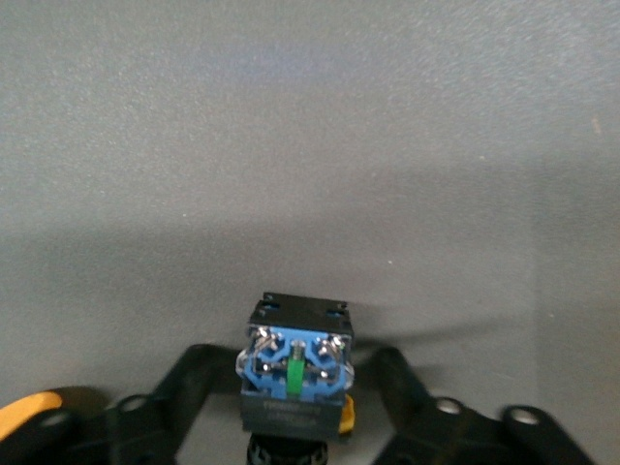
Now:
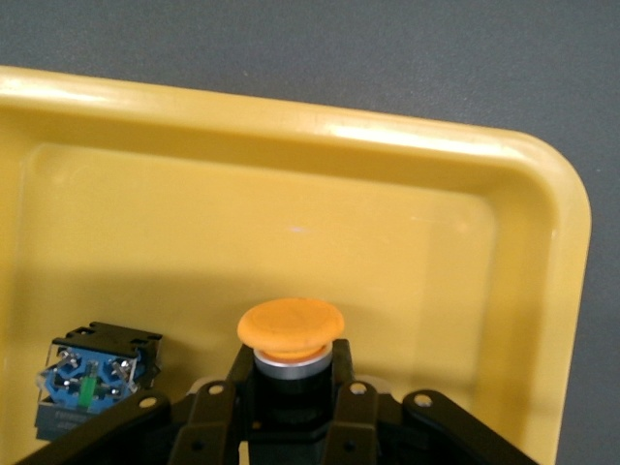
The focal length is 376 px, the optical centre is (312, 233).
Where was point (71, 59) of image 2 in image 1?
out of view
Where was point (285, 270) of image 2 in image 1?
out of view
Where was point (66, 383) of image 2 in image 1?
moved
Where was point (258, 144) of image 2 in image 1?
out of view
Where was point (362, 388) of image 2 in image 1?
on the gripper
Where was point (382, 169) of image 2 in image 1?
out of view
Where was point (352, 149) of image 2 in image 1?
out of view
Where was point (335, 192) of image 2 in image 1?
out of view
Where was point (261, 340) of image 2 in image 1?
moved
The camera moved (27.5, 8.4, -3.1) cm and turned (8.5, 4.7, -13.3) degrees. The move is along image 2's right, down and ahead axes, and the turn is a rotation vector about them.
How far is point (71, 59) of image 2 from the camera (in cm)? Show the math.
Same point in image 1: out of view, so can't triangulate
Estimated depth ≈ 16.9 cm
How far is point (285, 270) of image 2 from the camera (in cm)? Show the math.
Same point in image 1: out of view, so can't triangulate
Estimated depth ≈ 17.3 cm
